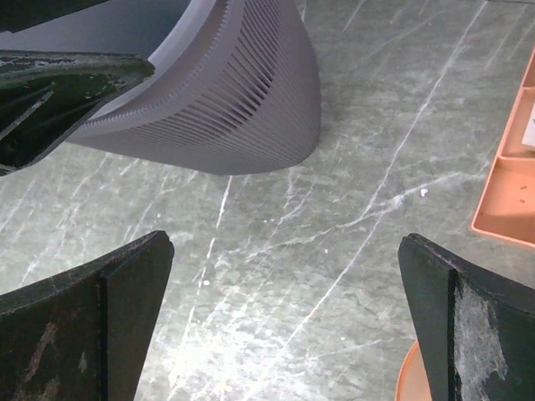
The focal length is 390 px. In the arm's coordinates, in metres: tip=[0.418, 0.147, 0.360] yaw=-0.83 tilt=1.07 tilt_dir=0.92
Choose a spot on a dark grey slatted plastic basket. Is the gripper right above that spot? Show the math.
Dark grey slatted plastic basket: pixel (224, 118)
Going straight down, the gripper lands at: (382, 254)
Error right in the image: about -0.098 m
Error up in the image: about 0.105 m
Image right, in the arm's axes = (cos(yaw), sin(yaw)) = (cos(-0.83), sin(-0.83)) = (0.675, -0.738)
Image up, in the arm's axes = (-sin(yaw), cos(yaw)) = (0.738, 0.675)
Move = error right * image right + error up * image up = -0.098 * (0.675, -0.738) + 0.105 * (0.738, 0.675) = (0.011, 0.143) m
Goal = tip + move = (0.418, 0.147) + (0.011, 0.143) = (0.429, 0.290) m
Distance to move = sqrt(0.011^2 + 0.143^2) = 0.143 m
Lined up (within 0.02 m)? 0.143 >= 0.02, so no
